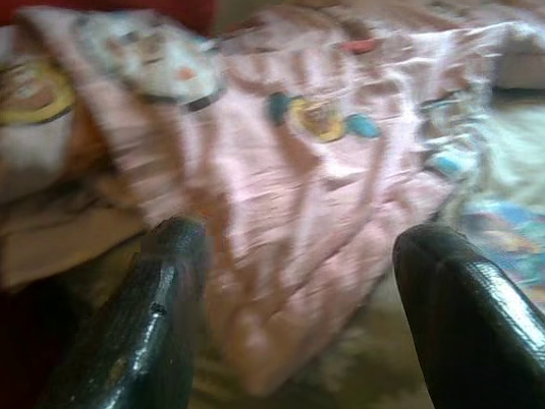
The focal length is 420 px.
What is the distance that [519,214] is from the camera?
15.90 inches

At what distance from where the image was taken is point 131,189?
37.9 cm

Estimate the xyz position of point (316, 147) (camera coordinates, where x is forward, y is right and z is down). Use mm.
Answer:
(455, 48, -63)

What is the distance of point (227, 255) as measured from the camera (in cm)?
35.7

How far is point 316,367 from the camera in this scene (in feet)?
1.133

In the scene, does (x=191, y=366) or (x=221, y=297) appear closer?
(x=191, y=366)

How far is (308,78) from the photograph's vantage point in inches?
21.90

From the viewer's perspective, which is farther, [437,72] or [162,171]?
[437,72]

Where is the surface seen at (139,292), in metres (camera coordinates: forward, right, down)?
(0.065, -0.021, 0.014)

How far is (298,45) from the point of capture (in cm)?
71.0

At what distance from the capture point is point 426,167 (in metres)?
0.447

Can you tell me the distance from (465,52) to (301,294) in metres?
0.477

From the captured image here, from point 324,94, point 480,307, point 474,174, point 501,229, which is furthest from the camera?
point 324,94

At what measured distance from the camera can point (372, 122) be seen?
1.667ft

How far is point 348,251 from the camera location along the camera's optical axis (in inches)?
14.08

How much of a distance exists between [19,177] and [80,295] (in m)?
0.152

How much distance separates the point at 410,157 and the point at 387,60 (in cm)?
20.8

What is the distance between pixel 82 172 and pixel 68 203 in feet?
0.119

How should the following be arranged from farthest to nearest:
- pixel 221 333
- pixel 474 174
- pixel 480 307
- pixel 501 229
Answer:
1. pixel 474 174
2. pixel 501 229
3. pixel 221 333
4. pixel 480 307

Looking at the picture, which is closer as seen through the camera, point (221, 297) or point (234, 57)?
point (221, 297)

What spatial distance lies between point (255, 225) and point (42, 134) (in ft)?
0.647

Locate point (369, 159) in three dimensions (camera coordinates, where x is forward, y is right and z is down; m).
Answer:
(0.457, 0.107, -0.050)

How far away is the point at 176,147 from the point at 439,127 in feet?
1.054
